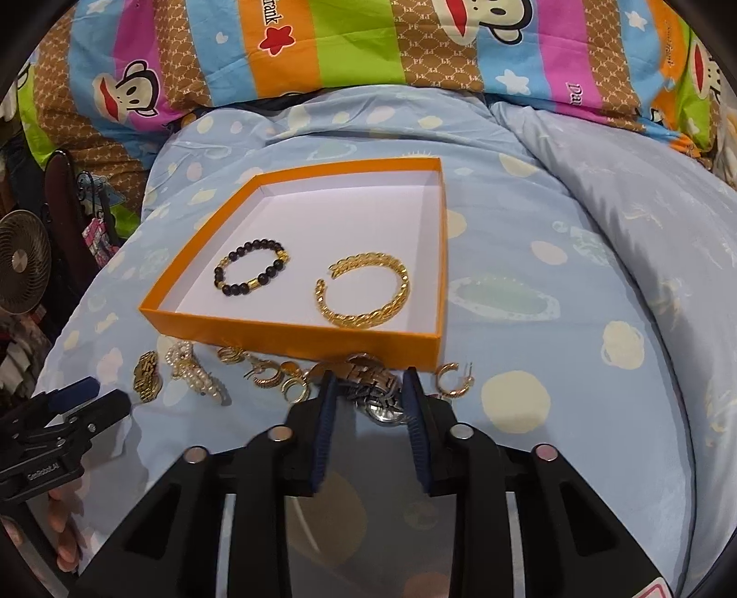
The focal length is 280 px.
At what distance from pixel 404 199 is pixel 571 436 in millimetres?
230

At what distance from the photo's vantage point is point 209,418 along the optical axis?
0.437ft

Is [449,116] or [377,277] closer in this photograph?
[377,277]

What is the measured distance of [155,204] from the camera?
0.493 m

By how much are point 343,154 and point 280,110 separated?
267mm

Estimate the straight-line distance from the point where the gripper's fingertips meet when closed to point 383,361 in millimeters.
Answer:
14

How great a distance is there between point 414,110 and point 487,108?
0.176 meters

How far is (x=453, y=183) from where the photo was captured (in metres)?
0.261

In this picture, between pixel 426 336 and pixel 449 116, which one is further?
pixel 449 116

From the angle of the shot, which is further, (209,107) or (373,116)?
(209,107)

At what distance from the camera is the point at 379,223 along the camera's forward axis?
0.746 feet

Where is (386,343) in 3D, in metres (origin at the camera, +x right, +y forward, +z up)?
(0.007, 0.124, -0.015)

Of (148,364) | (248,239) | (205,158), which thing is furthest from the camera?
(205,158)

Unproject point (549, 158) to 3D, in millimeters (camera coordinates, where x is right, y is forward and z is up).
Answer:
(210, 252, 177)

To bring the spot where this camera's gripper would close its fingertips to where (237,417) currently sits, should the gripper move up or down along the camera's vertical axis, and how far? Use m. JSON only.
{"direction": "down", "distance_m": 0.021}

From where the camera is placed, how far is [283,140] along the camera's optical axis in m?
0.395

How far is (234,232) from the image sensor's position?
10.27 inches

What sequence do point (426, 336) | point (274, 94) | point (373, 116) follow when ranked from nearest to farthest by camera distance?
point (426, 336), point (373, 116), point (274, 94)

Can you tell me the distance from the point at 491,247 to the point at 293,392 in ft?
0.533

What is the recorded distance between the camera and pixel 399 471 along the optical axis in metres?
0.106

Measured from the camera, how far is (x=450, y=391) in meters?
0.127

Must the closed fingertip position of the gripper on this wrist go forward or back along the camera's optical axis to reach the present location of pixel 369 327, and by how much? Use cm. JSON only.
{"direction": "forward", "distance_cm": 3.0}

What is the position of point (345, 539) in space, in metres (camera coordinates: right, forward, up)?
(-0.010, 0.088, -0.094)

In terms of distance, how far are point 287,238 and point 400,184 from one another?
0.125 metres

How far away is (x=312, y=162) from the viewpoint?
0.362m

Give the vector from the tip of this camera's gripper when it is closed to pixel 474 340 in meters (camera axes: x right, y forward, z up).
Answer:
(0.054, 0.014, 0.020)

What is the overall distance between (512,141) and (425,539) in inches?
17.25
